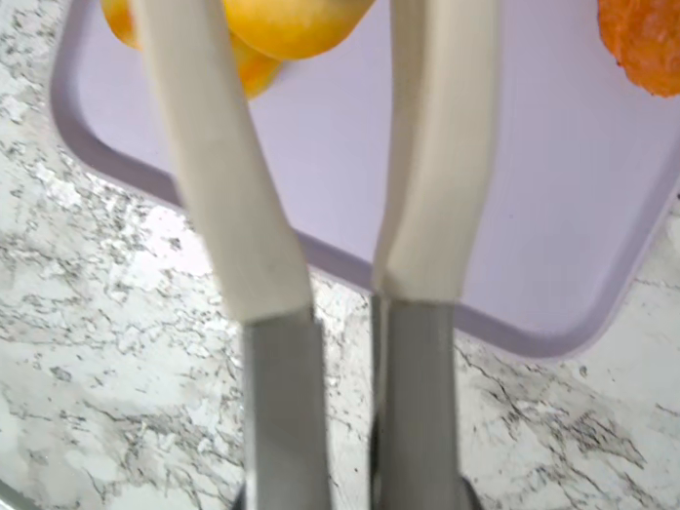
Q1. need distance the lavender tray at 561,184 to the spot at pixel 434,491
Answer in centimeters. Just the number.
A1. 24.1

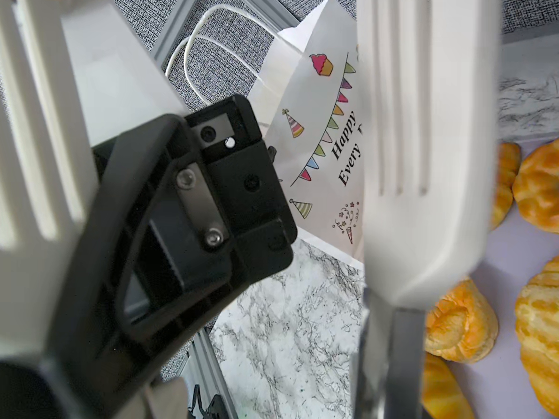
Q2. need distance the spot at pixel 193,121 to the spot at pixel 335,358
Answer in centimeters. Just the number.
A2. 43.6

